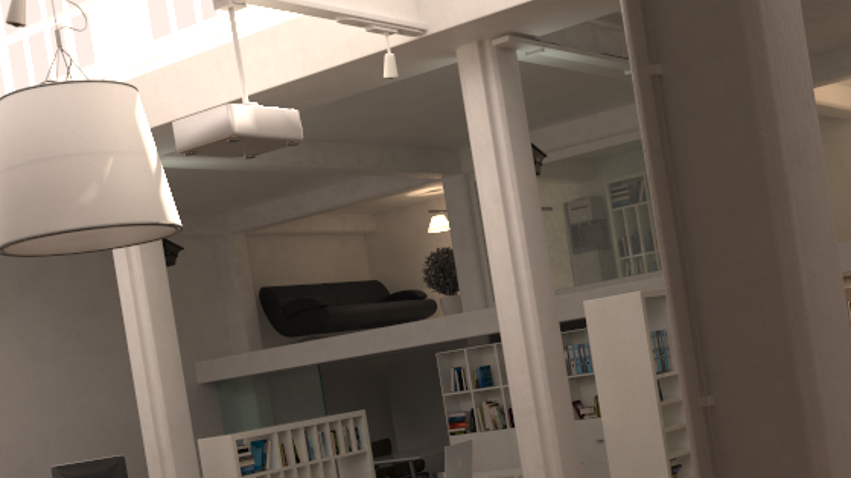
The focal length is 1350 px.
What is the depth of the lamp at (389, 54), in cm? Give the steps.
Opposite edges: (387, 32), (387, 79)
Actual size ≈ 37.2 cm
Size in the image = 79 − 32 = 47 px
Distance = focal length × actual size / size in the image = 1350 × 37.2 / 47 = 1068.5 cm
